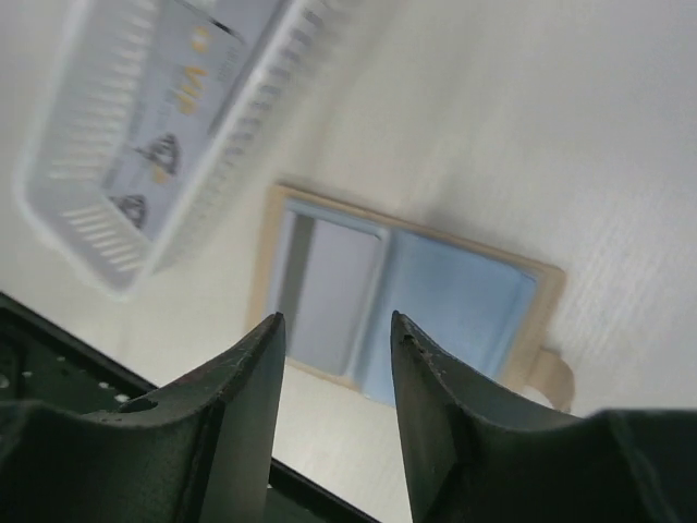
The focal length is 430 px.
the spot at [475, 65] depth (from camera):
0.191 m
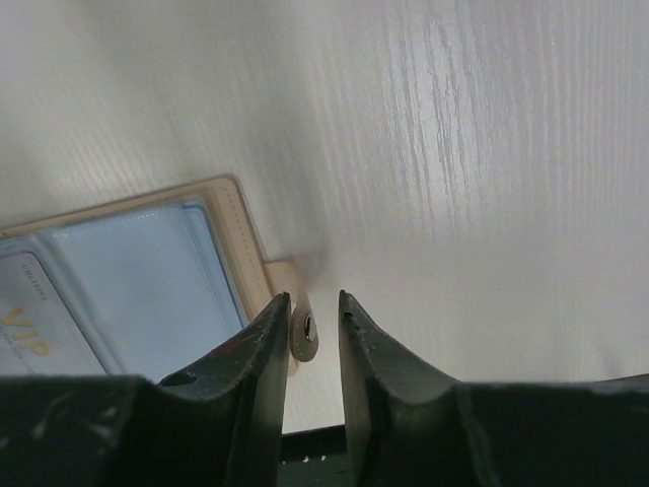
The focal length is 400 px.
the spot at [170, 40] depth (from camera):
0.137 m
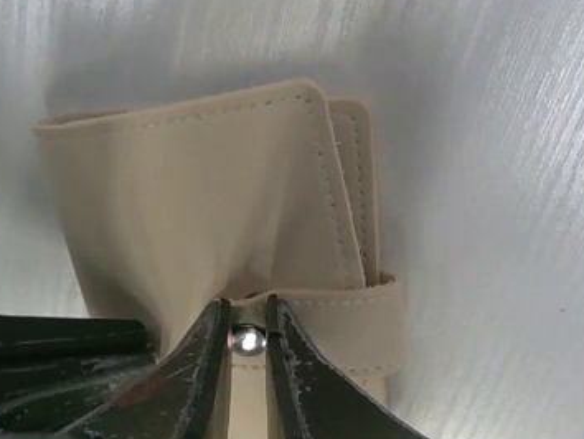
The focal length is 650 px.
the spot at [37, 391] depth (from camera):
0.133 m
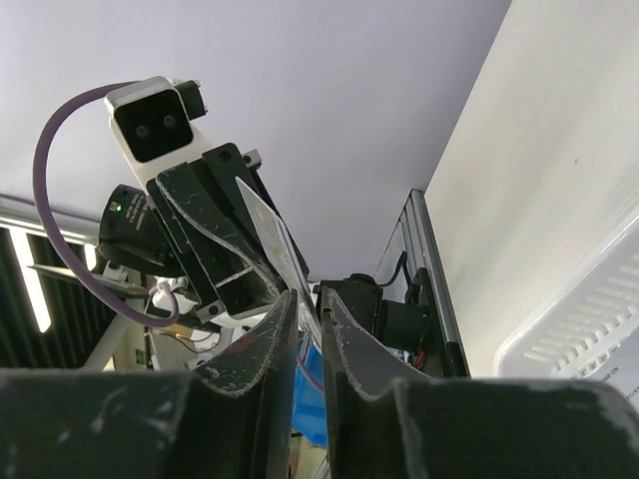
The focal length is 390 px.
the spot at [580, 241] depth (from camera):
0.287 m
